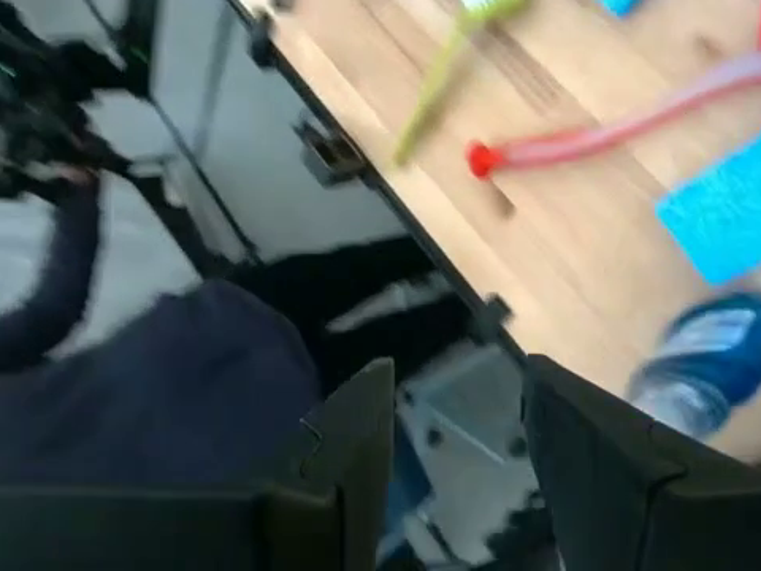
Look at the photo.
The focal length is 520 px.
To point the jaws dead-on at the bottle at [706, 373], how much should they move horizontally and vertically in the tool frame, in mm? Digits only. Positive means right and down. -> [136, 69]
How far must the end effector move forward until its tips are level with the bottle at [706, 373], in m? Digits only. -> 0.123
